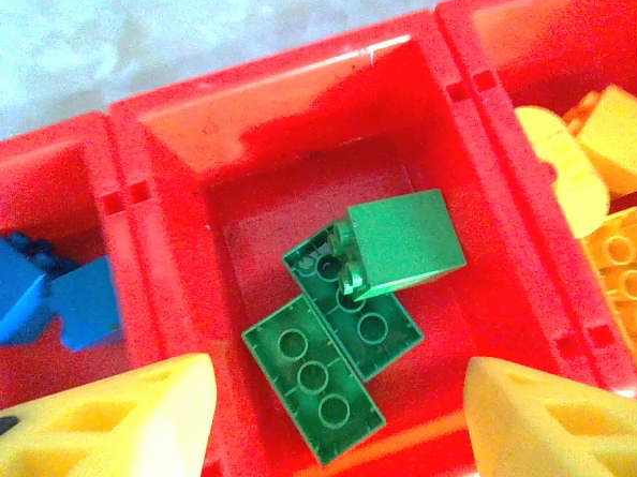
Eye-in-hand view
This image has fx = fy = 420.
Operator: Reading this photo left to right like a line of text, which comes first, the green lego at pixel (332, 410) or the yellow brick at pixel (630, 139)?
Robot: the green lego
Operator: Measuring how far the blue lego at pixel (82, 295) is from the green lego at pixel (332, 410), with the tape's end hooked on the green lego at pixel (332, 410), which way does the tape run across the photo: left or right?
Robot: left
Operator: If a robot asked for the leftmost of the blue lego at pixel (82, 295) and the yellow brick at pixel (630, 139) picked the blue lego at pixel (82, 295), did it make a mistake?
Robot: no
